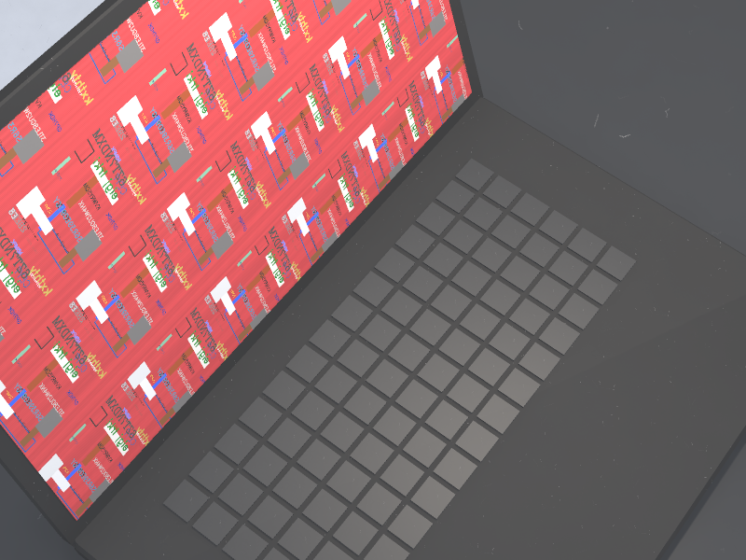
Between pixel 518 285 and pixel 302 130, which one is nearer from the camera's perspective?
pixel 302 130

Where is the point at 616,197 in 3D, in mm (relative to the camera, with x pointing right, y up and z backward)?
(138, 47, -737)

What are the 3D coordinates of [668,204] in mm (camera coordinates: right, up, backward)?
(170, 43, -749)

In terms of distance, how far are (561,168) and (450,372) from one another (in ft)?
0.48

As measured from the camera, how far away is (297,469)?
0.65m

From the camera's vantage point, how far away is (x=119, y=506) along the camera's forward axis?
63.9 centimetres

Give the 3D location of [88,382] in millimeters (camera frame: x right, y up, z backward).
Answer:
(-131, -47, -600)

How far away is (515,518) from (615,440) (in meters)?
0.07

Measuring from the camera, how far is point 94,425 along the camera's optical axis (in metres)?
0.61

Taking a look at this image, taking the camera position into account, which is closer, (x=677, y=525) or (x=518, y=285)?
(x=677, y=525)

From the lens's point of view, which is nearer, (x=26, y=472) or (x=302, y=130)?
(x=26, y=472)

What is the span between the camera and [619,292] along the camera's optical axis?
27.79 inches

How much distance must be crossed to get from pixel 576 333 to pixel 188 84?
0.813 feet

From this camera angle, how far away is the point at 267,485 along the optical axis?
64.5 centimetres

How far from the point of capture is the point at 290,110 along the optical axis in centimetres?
64.3

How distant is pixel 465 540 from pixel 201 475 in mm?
134

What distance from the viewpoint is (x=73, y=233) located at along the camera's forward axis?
562 mm

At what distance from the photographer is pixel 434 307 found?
698 mm

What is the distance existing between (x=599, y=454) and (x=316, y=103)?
22.8cm

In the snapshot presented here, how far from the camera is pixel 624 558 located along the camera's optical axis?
63.2 cm

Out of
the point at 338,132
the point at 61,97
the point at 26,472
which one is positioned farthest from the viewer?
the point at 338,132

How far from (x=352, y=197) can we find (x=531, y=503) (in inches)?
7.47

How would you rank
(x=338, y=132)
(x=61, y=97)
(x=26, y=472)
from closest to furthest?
(x=61, y=97) < (x=26, y=472) < (x=338, y=132)
